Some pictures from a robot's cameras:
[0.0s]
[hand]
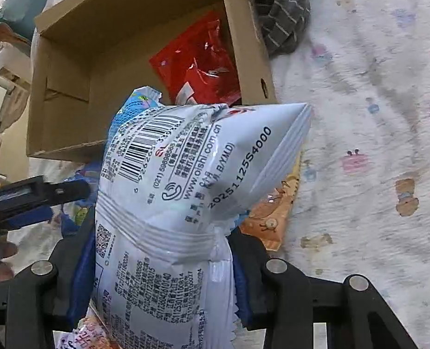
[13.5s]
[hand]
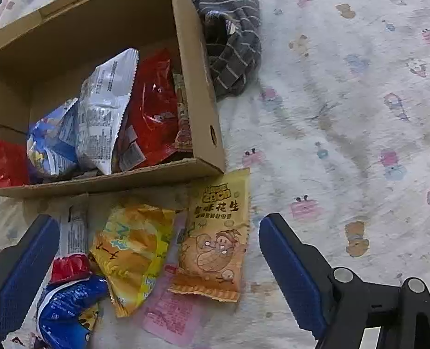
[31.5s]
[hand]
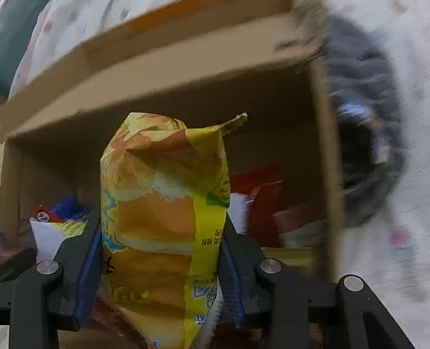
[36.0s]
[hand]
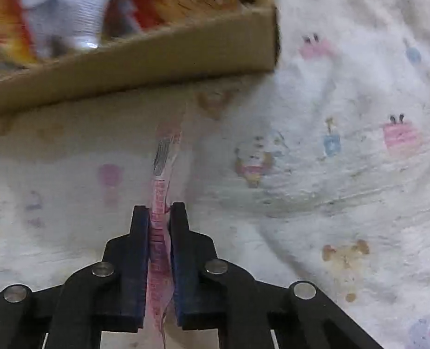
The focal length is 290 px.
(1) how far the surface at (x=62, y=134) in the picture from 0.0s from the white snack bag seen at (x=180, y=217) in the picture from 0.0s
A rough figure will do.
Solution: 34 cm
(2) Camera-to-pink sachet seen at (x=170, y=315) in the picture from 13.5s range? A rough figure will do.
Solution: 22 cm
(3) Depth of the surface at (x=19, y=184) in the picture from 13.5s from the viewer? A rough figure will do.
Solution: 30 cm
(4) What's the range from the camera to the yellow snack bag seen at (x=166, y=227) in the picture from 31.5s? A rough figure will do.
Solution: 9 cm
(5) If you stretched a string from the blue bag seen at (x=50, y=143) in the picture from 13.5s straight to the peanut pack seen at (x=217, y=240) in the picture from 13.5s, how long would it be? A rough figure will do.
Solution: 20 cm
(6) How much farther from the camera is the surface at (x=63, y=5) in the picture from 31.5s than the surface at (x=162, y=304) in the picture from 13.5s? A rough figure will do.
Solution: 22 cm
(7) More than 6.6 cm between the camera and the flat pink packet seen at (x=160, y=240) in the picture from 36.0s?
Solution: yep
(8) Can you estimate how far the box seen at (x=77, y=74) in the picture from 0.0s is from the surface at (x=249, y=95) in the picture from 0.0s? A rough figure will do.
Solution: 31 cm
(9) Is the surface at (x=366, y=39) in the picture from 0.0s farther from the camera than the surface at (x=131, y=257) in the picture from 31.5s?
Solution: yep
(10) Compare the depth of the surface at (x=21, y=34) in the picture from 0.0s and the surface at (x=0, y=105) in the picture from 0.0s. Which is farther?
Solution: the surface at (x=0, y=105) in the picture from 0.0s
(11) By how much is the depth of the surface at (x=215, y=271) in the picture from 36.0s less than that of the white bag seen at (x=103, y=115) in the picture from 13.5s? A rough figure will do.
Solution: 15 cm
